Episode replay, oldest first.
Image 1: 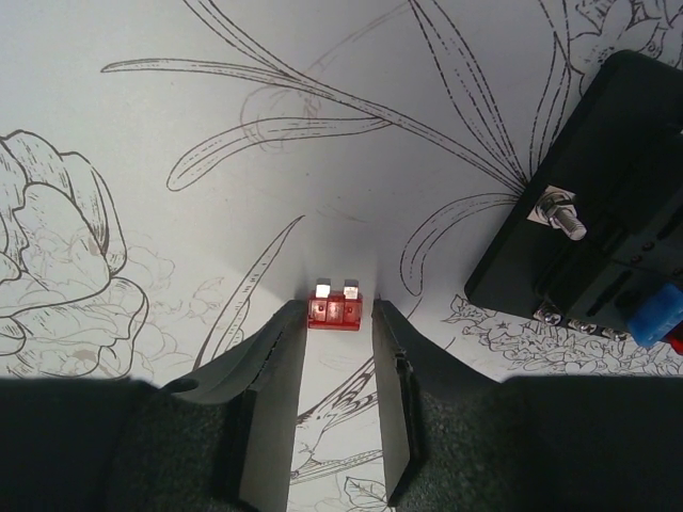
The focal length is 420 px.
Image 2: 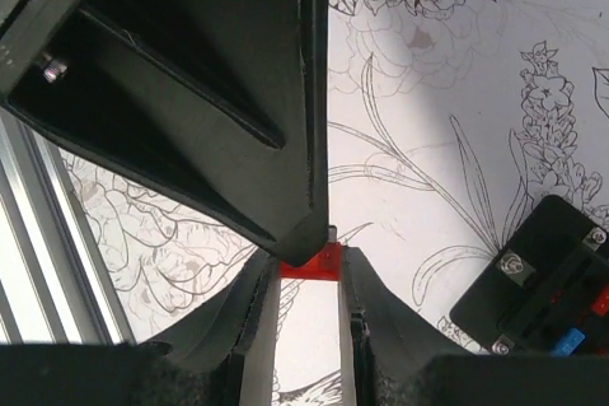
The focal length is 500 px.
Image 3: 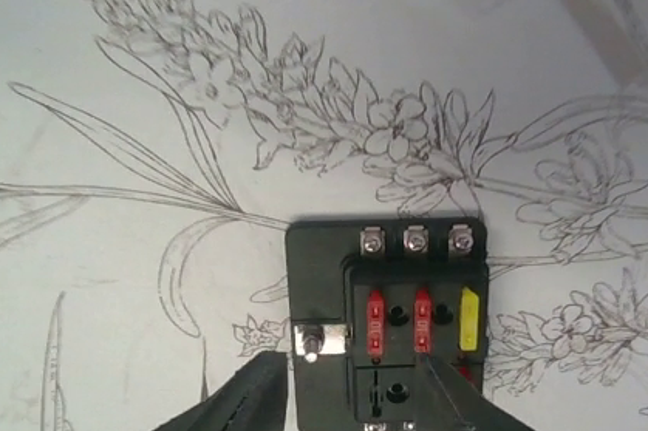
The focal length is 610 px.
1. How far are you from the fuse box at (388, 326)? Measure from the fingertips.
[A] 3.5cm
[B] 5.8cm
[B]
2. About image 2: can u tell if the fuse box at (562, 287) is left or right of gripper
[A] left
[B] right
[B]
